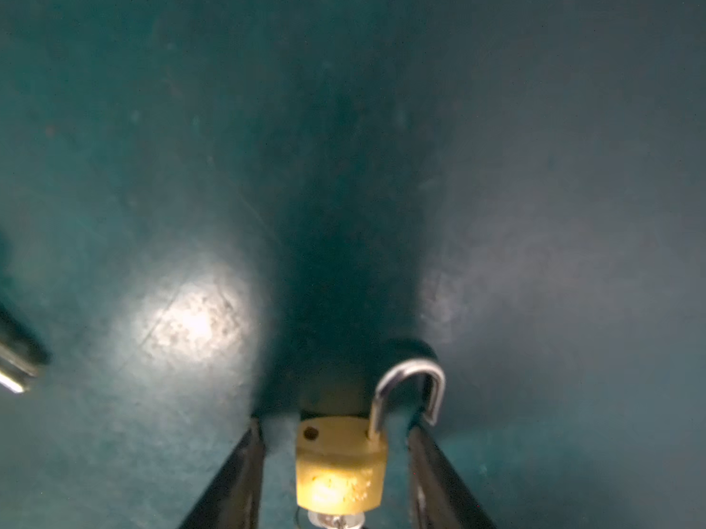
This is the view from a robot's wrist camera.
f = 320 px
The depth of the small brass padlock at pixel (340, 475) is 3.3in.
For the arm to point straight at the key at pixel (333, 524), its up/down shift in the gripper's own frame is 1.1in down.
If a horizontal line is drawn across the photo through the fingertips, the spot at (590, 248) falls above it.
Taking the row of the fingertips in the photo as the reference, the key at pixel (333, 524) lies below it.
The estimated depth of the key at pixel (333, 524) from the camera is 4.0in.
